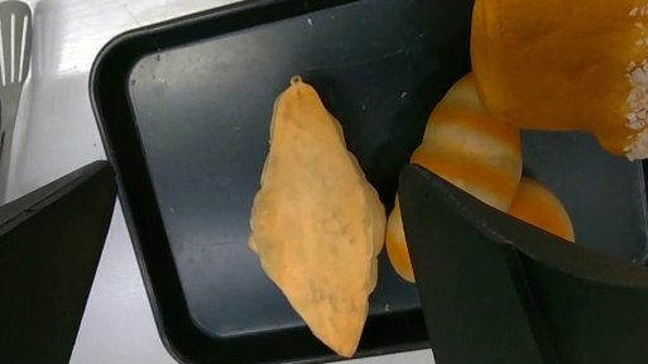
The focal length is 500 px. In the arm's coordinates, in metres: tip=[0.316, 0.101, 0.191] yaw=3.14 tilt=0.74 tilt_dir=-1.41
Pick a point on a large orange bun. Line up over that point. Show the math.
Large orange bun: at (577, 38)
Spot straight below the gripper: (301, 107)
Error right in the image: about 0.117 m
Error up in the image: about 0.040 m
Image right, in the arm's axes = (cos(yaw), sin(yaw)) = (cos(3.14), sin(3.14)) = (-1.000, 0.002)
Image up, in the arm's axes = (-sin(yaw), cos(yaw)) = (-0.002, -1.000)
Move = error right * image right + error up * image up = 0.117 * (-1.000, 0.002) + 0.040 * (-0.002, -1.000) = (-0.117, -0.040) m
Goal = tip + move = (0.316, 0.101) + (-0.117, -0.040) = (0.199, 0.061) m
Length of the move = sqrt((-0.117)^2 + (-0.040)^2) = 0.124 m
Already lined up (within 0.02 m)? 0.124 >= 0.02, so no
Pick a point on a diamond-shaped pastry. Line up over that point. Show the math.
Diamond-shaped pastry: at (317, 221)
Spot straight below the gripper: (301, 107)
Error right in the image: about 0.011 m
Error up in the image: about -0.065 m
Image right, in the arm's axes = (cos(yaw), sin(yaw)) = (cos(3.14), sin(3.14)) = (-1.000, 0.002)
Image up, in the arm's axes = (-sin(yaw), cos(yaw)) = (-0.002, -1.000)
Move = error right * image right + error up * image up = 0.011 * (-1.000, 0.002) + (-0.065) * (-0.002, -1.000) = (-0.011, 0.065) m
Goal = tip + move = (0.316, 0.101) + (-0.011, 0.065) = (0.305, 0.166) m
Length of the move = sqrt((-0.011)^2 + 0.065^2) = 0.066 m
Already lined up (within 0.02 m)? 0.066 >= 0.02, so no
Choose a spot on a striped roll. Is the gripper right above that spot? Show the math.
Striped roll: at (472, 158)
Spot straight below the gripper: (301, 107)
Error right in the image: about 0.093 m
Error up in the image: about -0.024 m
Image right, in the arm's axes = (cos(yaw), sin(yaw)) = (cos(3.14), sin(3.14)) = (-1.000, 0.002)
Image up, in the arm's axes = (-sin(yaw), cos(yaw)) = (-0.002, -1.000)
Move = error right * image right + error up * image up = 0.093 * (-1.000, 0.002) + (-0.024) * (-0.002, -1.000) = (-0.093, 0.024) m
Goal = tip + move = (0.316, 0.101) + (-0.093, 0.024) = (0.223, 0.125) m
Length of the move = sqrt((-0.093)^2 + 0.024^2) = 0.096 m
Lined up (within 0.02 m)? 0.096 >= 0.02, so no
